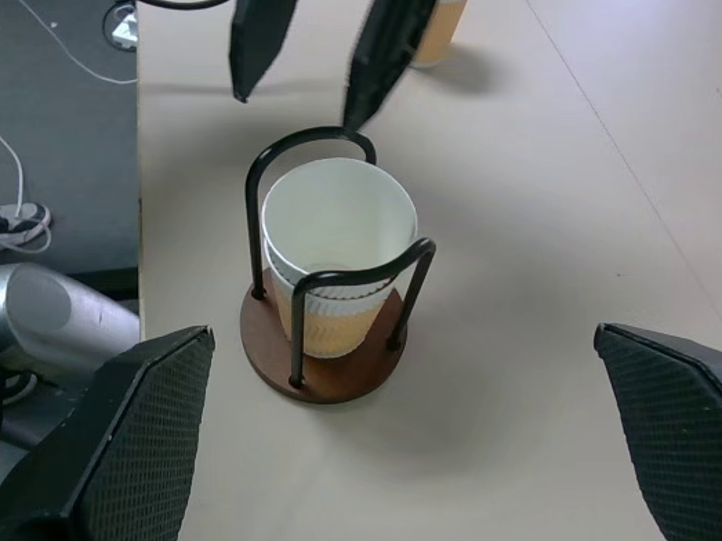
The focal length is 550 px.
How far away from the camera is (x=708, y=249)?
43.5 cm

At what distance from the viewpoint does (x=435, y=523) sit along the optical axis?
295 millimetres

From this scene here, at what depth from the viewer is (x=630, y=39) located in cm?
58.2

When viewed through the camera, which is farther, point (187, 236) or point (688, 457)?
point (187, 236)

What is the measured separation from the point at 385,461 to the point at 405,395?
0.138 feet

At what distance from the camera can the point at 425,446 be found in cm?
31.7

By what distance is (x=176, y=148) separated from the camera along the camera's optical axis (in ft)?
1.366

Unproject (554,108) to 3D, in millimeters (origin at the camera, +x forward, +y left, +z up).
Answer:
(504, -176, 148)

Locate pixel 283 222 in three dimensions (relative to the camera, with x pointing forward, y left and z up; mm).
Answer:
(270, 38, 23)

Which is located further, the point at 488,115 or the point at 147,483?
the point at 488,115

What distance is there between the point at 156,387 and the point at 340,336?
0.211 metres

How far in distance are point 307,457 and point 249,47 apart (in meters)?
0.215

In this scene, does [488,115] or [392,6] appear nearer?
[392,6]

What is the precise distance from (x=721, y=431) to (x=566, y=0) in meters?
0.646

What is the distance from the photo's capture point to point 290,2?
246mm

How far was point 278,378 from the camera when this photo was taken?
31.9cm

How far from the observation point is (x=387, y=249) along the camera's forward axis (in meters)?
0.278
